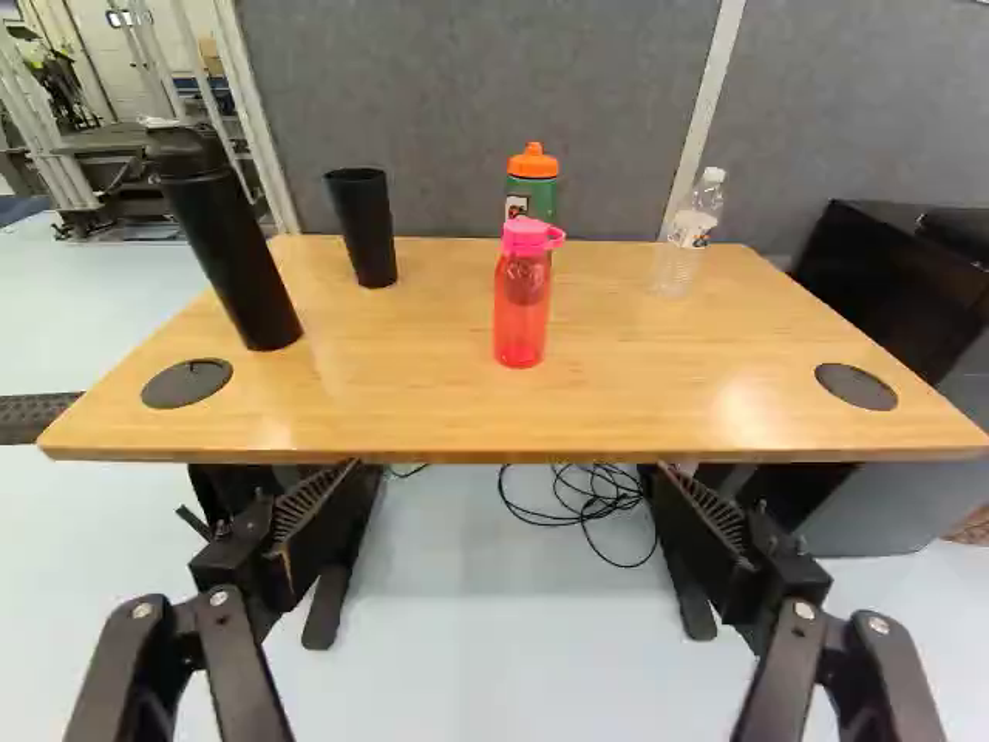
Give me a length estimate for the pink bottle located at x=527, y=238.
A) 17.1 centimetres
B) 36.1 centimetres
A
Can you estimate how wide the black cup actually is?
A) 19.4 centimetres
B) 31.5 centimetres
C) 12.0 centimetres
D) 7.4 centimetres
D
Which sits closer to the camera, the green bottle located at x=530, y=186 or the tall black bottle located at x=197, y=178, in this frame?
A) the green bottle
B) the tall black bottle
B
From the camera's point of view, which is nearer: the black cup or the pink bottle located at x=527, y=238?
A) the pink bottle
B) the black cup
A
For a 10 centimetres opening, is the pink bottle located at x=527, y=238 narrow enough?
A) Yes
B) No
A
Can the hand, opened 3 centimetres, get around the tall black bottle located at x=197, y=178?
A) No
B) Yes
A
